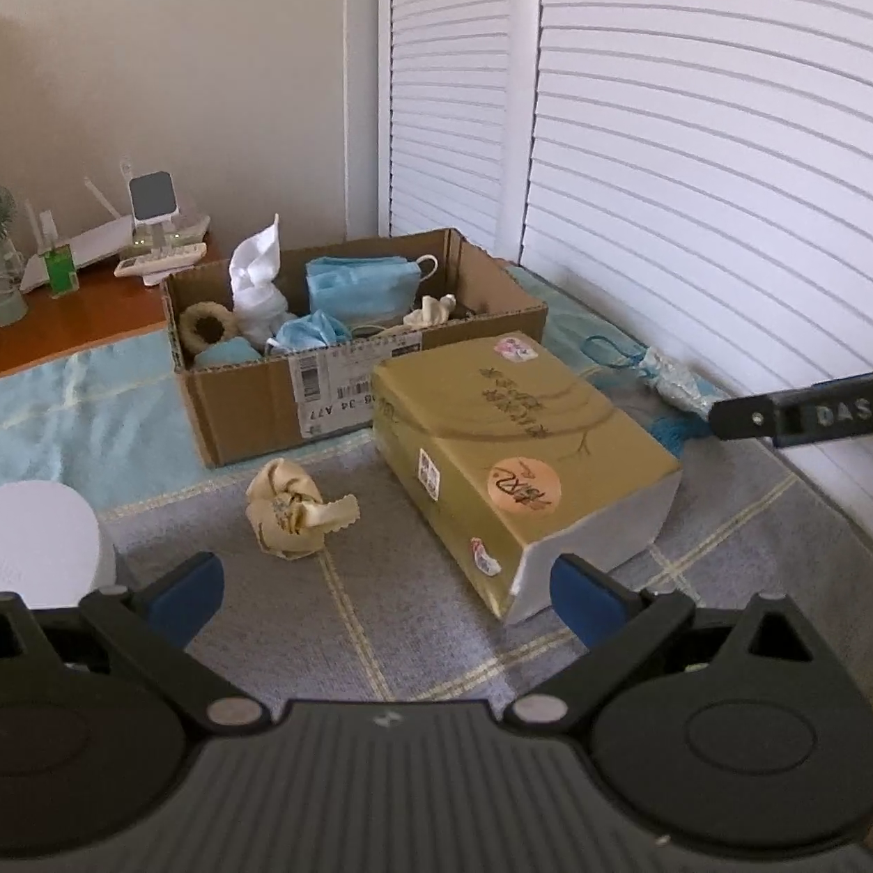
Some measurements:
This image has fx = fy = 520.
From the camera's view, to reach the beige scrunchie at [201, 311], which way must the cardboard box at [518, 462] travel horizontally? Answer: left
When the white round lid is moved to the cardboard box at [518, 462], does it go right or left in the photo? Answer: right
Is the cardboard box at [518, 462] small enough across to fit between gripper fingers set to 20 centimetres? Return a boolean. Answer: true
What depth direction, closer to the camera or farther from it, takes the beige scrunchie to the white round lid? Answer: closer
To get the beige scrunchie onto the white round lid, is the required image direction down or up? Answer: down
